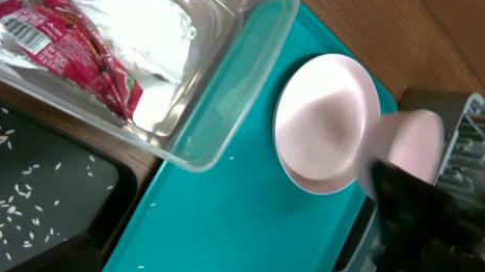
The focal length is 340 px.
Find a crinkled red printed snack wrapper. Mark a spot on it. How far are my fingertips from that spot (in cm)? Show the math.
Where the fingertips would meet: pixel (259, 252), depth ≈ 9.5 cm
Crinkled red printed snack wrapper: pixel (39, 26), depth ≈ 24.1 cm
Ahead = object depth − fingertip depth = 24.1 − 9.5 = 14.6 cm
Right of the fingertips ≈ -16.0 cm
Down from the fingertips ≈ -11.1 cm
Distance = √(ahead² + right² + down²) = √(14.6² + (-16.0)² + (-11.1)²) = 24.3 cm
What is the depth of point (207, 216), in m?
0.39
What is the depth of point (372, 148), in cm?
34.6
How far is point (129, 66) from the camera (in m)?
0.30
